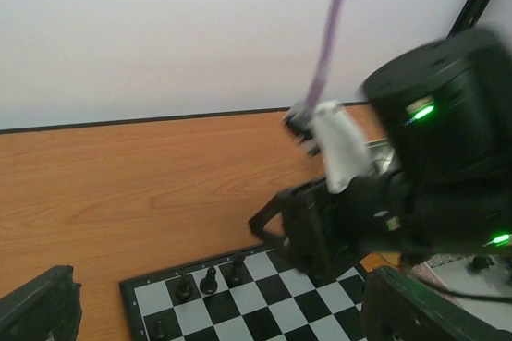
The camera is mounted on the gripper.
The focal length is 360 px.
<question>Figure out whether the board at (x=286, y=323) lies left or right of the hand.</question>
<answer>right</answer>
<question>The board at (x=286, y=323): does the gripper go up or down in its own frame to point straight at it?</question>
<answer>down</answer>
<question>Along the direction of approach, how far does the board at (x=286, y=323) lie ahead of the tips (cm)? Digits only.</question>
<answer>19.3</answer>
